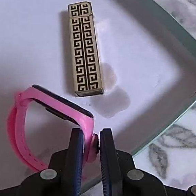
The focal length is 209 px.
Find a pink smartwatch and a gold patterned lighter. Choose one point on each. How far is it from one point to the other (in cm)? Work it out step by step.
Pink smartwatch: at (48, 122), depth ≈ 16.2 cm
Gold patterned lighter: at (85, 49), depth ≈ 15.9 cm
Difference across the image ≈ 6.4 cm
Depth difference = 16.2 - 15.9 = 0.3 cm
Total distance = √(difference across the image² + depth difference²) = √(6.4² + 0.3²) = 6.4 cm
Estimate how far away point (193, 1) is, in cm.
17.8
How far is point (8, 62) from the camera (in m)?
0.184
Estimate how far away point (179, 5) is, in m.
0.179
